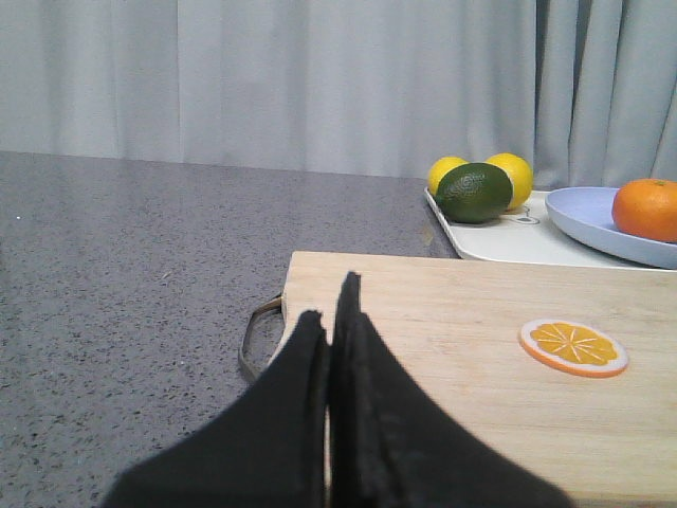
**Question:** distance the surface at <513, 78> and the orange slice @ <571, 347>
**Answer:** 52.2 cm

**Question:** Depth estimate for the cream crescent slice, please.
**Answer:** I can't answer that: there isn't a cream crescent slice in the photo.

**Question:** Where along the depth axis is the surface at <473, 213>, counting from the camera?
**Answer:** 54.0 cm

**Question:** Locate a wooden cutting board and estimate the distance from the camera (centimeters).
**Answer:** <476, 370>, 27.2 cm

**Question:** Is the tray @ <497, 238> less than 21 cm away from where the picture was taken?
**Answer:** nope

